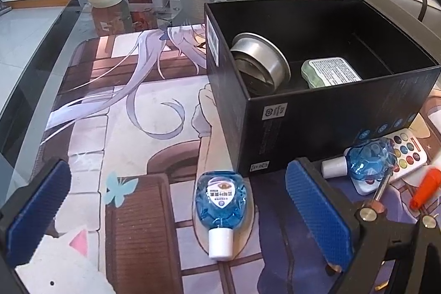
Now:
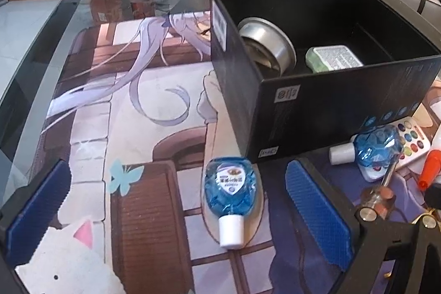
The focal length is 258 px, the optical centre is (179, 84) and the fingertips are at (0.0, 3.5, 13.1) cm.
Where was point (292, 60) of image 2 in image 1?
[287, 74]
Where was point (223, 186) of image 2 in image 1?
[213, 200]
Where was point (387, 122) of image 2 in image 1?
[382, 134]
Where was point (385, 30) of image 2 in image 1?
[382, 41]
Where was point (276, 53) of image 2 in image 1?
[269, 68]
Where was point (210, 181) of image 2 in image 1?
[201, 195]
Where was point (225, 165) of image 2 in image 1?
[216, 179]
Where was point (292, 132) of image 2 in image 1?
[282, 147]
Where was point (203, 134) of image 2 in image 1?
[196, 148]
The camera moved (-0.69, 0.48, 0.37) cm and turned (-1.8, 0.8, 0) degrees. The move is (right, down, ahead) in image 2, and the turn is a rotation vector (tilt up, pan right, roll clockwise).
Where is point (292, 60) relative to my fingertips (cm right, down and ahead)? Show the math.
Match in image 1: (287, 74)
Lens distortion: too large to triangulate
Depth ≈ 18.4 cm
Right of the camera ≈ 8.8 cm
Down from the camera ≈ -1.9 cm
From the fingertips = (right, down, depth) - fingertips = (8.8, -1.9, 18.4) - (0.0, 3.5, 13.1) = (8.8, -5.4, 5.3) cm
Between the fingers? no
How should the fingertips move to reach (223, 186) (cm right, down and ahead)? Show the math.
Match in image 1: (213, 200)
Lens distortion: large, but it mostly cancels out here
Corrected for the turn = (213, 200) rotated by (1.8, -0.8, 0) degrees = (209, 190)
Parallax in x = 209 - 223 = -14 px
Pixels from centre = 209 - 179 = 30 px
Depth = (focal length * move right - pixels from centre * move ahead) / parallax = (258 * (-0.69) - 30 * 0.37) / (-14) = (-178.02 - 11.1) / (-14) = -189.12 / (-14) = 13.5 cm
Right of the camera ≈ 2.5 cm
Down from the camera ≈ 5.7 cm
From the fingertips = (right, down, depth) - fingertips = (2.5, 5.7, 13.5) - (0.0, 3.5, 13.1) = (2.5, 2.2, 0.4) cm
Between the fingers? no
